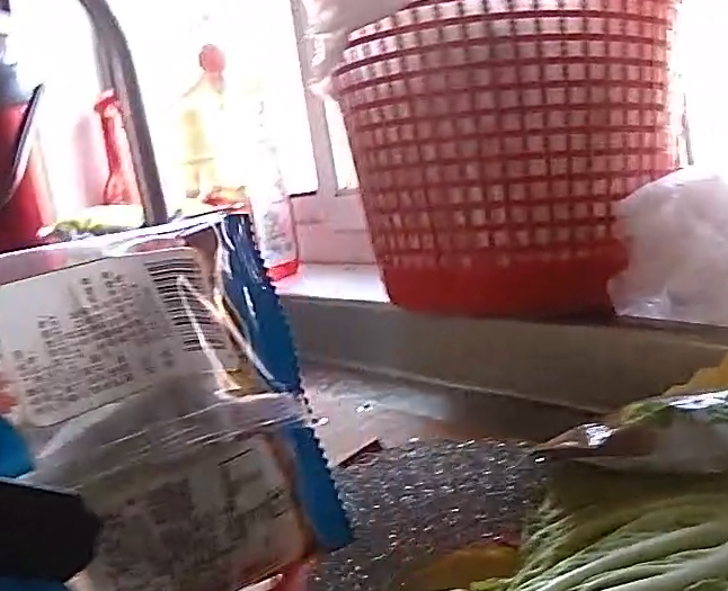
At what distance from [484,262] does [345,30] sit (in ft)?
0.459

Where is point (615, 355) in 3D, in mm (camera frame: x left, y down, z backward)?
(-123, 27, -395)

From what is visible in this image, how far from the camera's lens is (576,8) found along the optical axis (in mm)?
371

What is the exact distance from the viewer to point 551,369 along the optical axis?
0.428m

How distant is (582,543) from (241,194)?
0.628 m

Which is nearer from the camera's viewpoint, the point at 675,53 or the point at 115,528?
the point at 115,528

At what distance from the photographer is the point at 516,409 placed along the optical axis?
1.406ft

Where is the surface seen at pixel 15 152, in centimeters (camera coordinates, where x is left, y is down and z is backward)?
(38.3, -16.8, -85.8)

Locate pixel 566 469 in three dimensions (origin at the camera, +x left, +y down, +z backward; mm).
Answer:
(-52, 44, -205)

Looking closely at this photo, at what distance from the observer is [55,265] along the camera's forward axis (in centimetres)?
17.4

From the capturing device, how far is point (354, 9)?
40.7 centimetres

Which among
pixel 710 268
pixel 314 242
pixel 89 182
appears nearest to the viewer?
pixel 710 268

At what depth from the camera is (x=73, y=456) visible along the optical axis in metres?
0.157

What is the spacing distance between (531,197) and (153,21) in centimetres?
86.5

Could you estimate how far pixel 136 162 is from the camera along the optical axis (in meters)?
0.544

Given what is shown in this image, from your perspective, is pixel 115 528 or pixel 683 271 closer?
pixel 115 528

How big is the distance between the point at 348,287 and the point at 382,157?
0.201 meters

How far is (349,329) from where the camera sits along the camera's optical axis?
0.575 meters

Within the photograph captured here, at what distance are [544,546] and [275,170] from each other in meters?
0.665

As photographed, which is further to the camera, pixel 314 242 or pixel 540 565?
pixel 314 242

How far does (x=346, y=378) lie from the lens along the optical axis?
21.22 inches

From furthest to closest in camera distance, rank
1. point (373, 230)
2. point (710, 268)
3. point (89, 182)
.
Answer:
point (89, 182) → point (373, 230) → point (710, 268)

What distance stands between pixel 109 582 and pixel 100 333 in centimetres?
5.3
